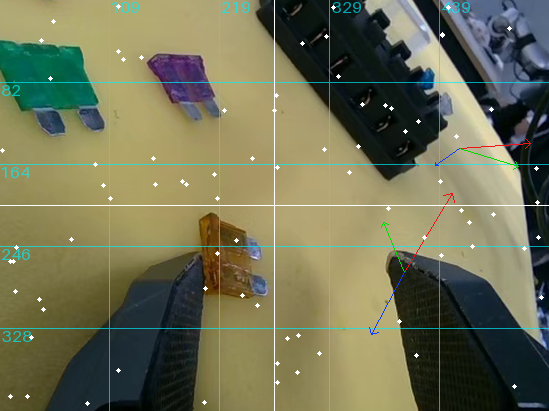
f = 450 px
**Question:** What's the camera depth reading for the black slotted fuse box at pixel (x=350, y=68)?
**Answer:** 204 mm.

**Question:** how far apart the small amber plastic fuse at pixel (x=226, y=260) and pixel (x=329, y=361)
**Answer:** 41 mm.

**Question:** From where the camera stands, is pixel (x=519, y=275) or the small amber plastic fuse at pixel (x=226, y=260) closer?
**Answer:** The small amber plastic fuse at pixel (x=226, y=260).

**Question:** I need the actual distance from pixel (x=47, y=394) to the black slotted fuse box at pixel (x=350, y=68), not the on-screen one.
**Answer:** 178 mm.

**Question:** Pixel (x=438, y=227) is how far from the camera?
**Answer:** 244 mm.

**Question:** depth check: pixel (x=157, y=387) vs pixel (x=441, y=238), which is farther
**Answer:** Pixel (x=441, y=238).

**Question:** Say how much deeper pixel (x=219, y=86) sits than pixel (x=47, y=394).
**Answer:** 82 mm.

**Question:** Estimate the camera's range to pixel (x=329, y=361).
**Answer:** 118 mm.

